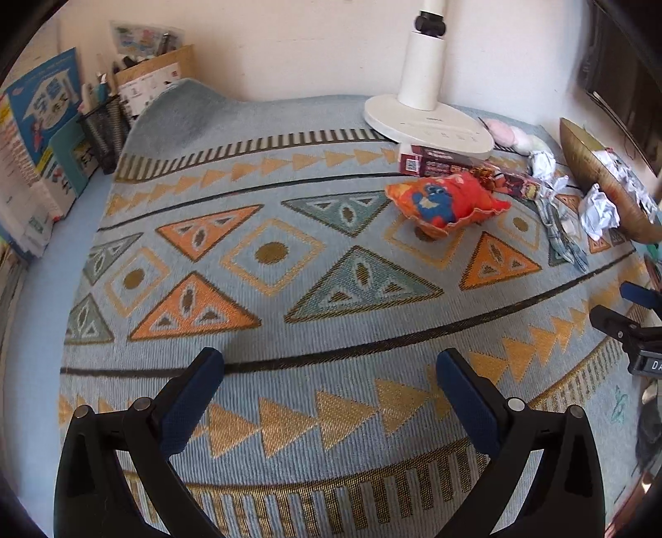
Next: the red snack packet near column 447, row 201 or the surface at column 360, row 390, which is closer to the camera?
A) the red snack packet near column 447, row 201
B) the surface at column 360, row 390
B)
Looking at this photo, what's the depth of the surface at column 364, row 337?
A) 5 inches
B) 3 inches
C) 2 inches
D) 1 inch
A)
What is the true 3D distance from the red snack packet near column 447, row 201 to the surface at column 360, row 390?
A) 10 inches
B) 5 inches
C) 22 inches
B)
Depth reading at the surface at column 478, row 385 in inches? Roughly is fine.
3 inches
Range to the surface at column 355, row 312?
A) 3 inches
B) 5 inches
B)
